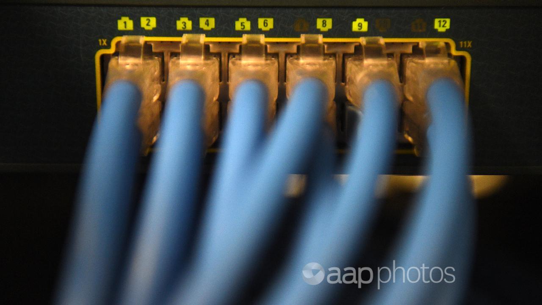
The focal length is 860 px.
1. Where along the depth axis is the metal shielded port housing at (x=296, y=67), counting from the camera? [centimetres] Reply in plain English.
18.8 centimeters.
2. From where this photo was taken, how far away is pixel (x=253, y=87)? [centimetres] Reply in plain English.
17.4 centimeters from the camera.
3. How far are the metal shielded port housing at (x=296, y=67) and the transparent connector clip at (x=143, y=78) from each other? [centimetres] Reply in plain English.
Somewhere around 3.3 centimeters.
4. Are the camera and the transparent connector clip at (x=143, y=78) separated by more than 8.5 centimeters?
Yes
5. is the camera less than 30 centimeters away from pixel (x=351, y=209)
Yes
6. What distance is pixel (x=414, y=250) from the camera at? [centimetres] Reply in plain English.
About 14.7 centimeters from the camera.
